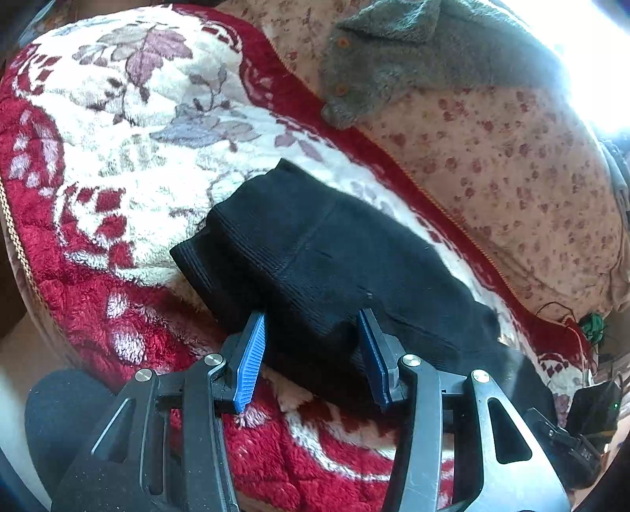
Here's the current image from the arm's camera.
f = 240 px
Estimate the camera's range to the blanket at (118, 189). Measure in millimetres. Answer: roughly 145 millimetres
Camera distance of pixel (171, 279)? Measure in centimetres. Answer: roughly 13.2 centimetres
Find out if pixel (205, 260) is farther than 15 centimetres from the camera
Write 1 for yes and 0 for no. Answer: 0
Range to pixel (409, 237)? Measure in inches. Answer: roughly 6.7 inches
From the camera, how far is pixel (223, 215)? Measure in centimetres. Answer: roughly 11.9 centimetres
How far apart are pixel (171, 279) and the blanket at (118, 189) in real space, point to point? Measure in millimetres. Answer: roughly 100 millimetres
